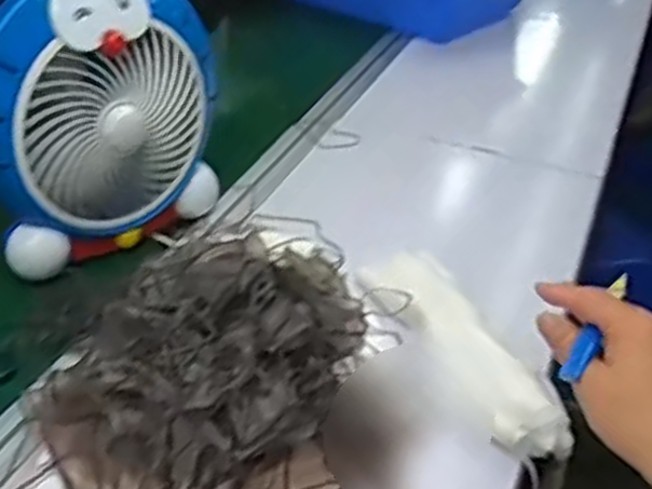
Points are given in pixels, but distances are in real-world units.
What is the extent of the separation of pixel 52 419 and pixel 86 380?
0.04m

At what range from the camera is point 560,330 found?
56.0 cm

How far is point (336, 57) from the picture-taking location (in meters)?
1.56

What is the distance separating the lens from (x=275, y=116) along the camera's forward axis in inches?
65.17

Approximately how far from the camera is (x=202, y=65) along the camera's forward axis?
742mm

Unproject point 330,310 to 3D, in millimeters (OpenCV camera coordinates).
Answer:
(1, 51, 658)

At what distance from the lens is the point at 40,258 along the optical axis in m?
0.69

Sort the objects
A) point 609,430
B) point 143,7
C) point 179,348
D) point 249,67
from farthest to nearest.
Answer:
point 249,67 > point 143,7 > point 179,348 > point 609,430

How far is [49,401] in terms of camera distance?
569 mm

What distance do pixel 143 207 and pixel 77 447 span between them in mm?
262

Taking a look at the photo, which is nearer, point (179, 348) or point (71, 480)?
point (71, 480)

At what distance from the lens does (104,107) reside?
676 millimetres

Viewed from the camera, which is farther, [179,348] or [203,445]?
[179,348]

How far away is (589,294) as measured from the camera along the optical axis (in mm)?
558

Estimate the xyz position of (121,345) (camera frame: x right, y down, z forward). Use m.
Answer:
(-0.155, 0.076, 0.622)

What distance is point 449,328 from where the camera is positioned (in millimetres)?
670

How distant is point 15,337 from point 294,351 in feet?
0.77

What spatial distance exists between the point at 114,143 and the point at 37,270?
0.12 meters

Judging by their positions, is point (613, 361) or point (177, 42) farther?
point (177, 42)

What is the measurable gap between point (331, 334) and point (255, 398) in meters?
0.10

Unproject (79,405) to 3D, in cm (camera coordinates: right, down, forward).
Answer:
(-17.1, 11.1, 56.8)

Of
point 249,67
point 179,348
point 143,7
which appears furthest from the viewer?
point 249,67

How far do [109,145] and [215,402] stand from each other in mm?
248
